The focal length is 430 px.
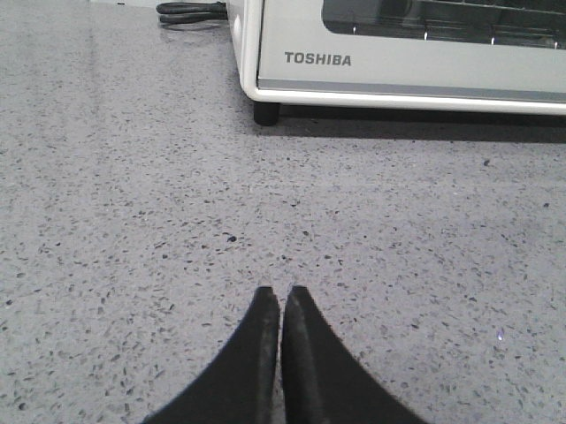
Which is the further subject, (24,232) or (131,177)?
(131,177)

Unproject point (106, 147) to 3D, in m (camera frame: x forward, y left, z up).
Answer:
(0.258, 0.104, 0.027)

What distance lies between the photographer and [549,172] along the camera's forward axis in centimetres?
27.5

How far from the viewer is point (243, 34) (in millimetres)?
252

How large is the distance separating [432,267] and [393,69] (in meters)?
0.129

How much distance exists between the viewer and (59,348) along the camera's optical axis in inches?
5.92

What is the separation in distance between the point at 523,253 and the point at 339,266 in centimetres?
9.2

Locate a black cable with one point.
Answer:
[190, 13]

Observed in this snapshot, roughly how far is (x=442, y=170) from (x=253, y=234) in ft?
0.434

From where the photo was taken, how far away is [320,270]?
0.189 m

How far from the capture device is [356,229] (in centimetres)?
21.4

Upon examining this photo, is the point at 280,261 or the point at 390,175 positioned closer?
the point at 280,261

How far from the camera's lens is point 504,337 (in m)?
0.169

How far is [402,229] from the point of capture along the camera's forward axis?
217 mm

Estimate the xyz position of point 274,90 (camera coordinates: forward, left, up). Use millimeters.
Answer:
(252, 5, 60)

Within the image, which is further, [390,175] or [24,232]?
[390,175]

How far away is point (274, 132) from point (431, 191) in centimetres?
10.8

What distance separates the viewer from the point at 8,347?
14.9cm
